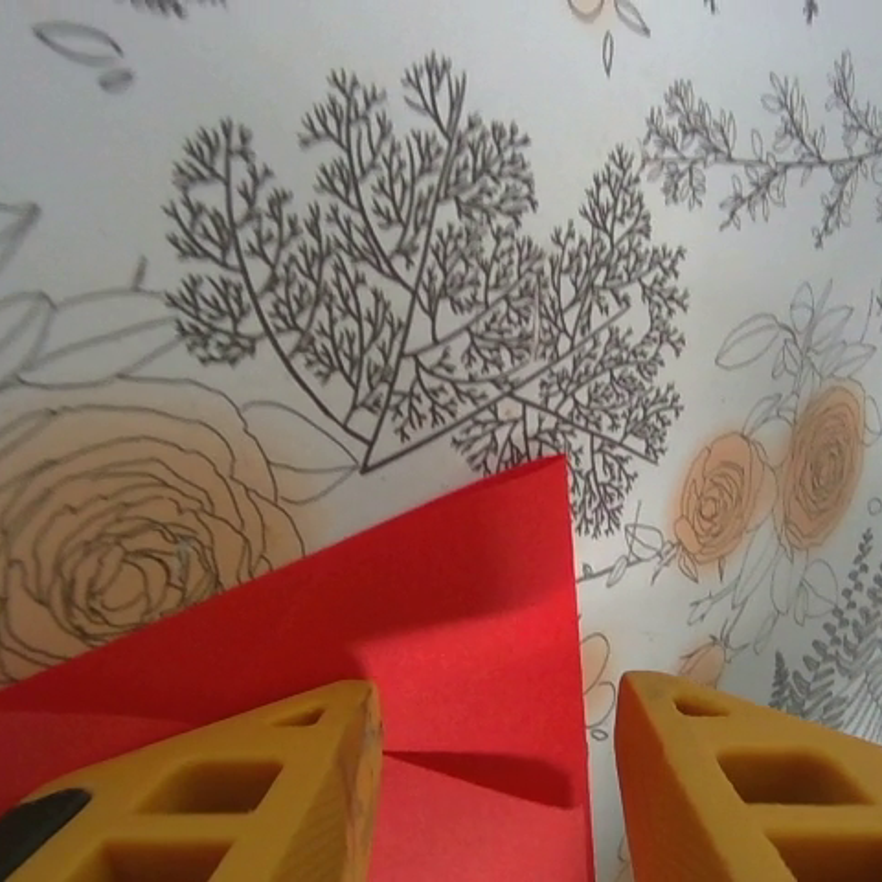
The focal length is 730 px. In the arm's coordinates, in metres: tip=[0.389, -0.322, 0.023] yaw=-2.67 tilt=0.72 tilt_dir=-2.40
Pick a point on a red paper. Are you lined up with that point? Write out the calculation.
Red paper: pixel (447, 605)
Going straight down, the gripper lands at: (451, 677)
Gap right in the picture ≈ 0.000 m
Gap up in the picture ≈ 0.011 m
Picture right, in the arm's axes = (cos(yaw), sin(yaw)) = (cos(-2.67), sin(-2.67)) = (-0.891, -0.454)
Picture up, in the arm's axes = (-sin(yaw), cos(yaw)) = (0.454, -0.891)
Move = gap right × picture right + gap up × picture up = 0.000 × (-0.891, -0.454) + 0.011 × (0.454, -0.891) = (0.005, -0.010) m
Goal = tip + move = (0.389, -0.322) + (0.005, -0.010) = (0.394, -0.332) m
Length of the move = √(0.005² + (-0.010)²) = 0.011 m
Lined up (within 0.02 m)? 0.011 < 0.02, so yes
